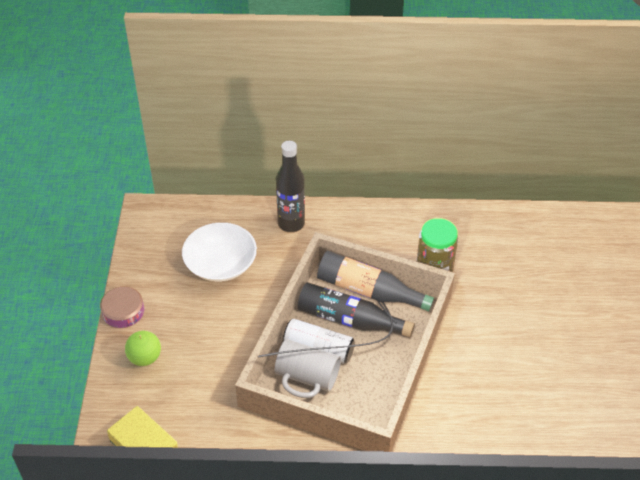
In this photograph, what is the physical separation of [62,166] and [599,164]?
1.889 m

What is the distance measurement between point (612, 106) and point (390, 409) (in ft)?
3.331

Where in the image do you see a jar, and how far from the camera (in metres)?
(438,244), 2.037 metres

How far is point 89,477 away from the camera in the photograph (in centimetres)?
159.3

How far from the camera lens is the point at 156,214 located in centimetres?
224.9

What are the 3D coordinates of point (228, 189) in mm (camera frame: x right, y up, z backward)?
(-243, 134, -2717)

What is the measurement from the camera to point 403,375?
1973mm

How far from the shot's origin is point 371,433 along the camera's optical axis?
1817 mm

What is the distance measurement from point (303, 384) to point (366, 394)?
0.122 metres

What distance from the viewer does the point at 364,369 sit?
1982mm

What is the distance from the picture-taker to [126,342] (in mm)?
1967

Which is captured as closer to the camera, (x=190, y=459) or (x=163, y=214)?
(x=190, y=459)

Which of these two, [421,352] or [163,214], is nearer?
[421,352]

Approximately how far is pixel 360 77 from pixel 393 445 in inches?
36.72

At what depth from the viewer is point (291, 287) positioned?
6.633ft

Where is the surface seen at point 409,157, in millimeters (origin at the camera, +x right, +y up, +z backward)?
(228, 210, -2612)

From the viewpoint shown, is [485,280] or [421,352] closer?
[421,352]

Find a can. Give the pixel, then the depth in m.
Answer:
(122, 307), 2.039 m

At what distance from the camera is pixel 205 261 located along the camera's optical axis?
84.91 inches
